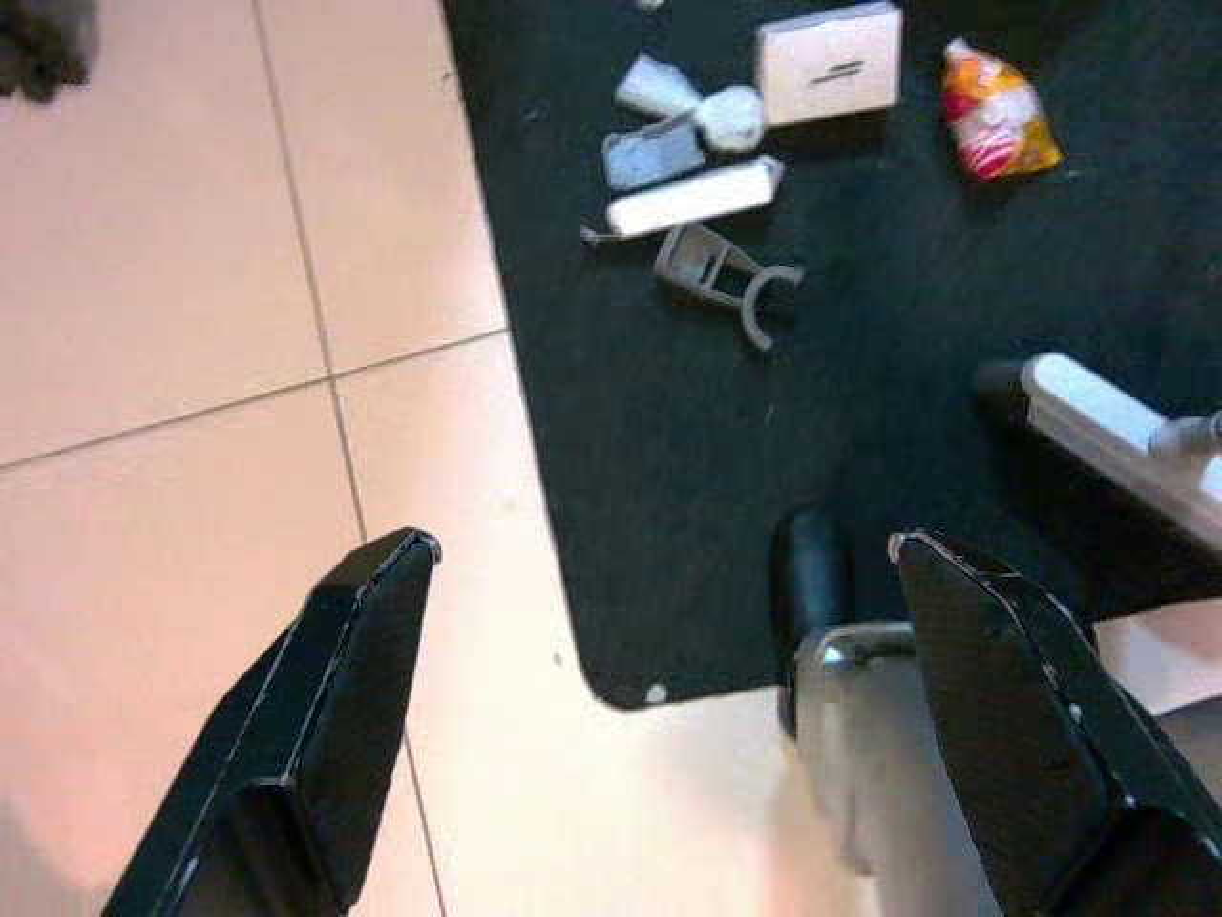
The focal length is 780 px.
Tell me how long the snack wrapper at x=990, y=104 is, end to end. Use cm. 10.8cm.
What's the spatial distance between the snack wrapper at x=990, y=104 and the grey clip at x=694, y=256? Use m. 0.253m.
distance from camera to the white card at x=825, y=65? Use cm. 60.2cm.
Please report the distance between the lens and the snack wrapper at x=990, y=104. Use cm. 59.6cm.
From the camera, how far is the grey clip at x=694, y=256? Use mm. 651mm.
